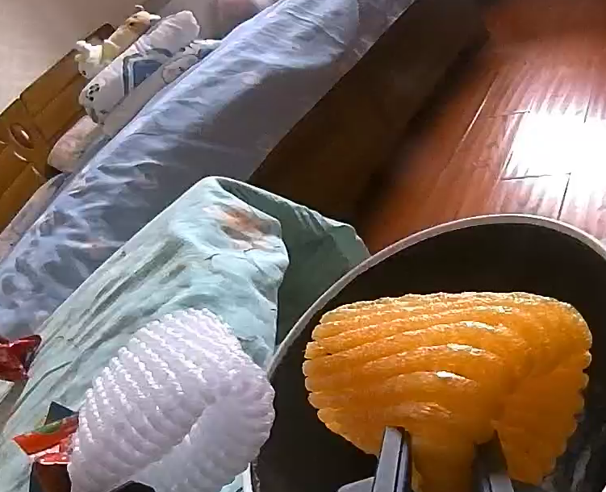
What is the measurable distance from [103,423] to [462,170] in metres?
1.100

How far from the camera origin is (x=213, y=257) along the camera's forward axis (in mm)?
373

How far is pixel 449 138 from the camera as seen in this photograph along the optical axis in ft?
4.175

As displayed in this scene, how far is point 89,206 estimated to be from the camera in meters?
0.787

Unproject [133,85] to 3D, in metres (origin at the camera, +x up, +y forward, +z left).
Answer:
(0.646, 1.863, 0.708)

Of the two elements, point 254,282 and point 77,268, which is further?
point 77,268

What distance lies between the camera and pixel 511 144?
3.594 feet

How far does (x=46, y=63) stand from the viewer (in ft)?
8.581

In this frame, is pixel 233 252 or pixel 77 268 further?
pixel 77 268

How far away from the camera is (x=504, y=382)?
98 millimetres

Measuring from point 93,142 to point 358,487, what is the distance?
2.749 m

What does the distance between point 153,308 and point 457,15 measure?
1571 millimetres

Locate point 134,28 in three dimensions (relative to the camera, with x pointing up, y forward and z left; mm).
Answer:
(919, 1893, 758)

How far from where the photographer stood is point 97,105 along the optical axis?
1.860 metres

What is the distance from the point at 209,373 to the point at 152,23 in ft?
6.966

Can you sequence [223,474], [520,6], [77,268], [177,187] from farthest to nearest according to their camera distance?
1. [520,6]
2. [177,187]
3. [77,268]
4. [223,474]

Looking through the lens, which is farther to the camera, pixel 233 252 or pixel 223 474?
pixel 233 252

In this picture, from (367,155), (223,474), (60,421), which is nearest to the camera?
(223,474)

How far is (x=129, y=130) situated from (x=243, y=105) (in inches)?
8.94

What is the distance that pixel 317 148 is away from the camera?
1.114 meters

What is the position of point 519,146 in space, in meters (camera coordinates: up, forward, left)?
(0.245, 1.071, -0.490)

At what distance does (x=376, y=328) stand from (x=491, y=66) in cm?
160.9

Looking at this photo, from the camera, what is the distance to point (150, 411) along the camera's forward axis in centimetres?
14.9
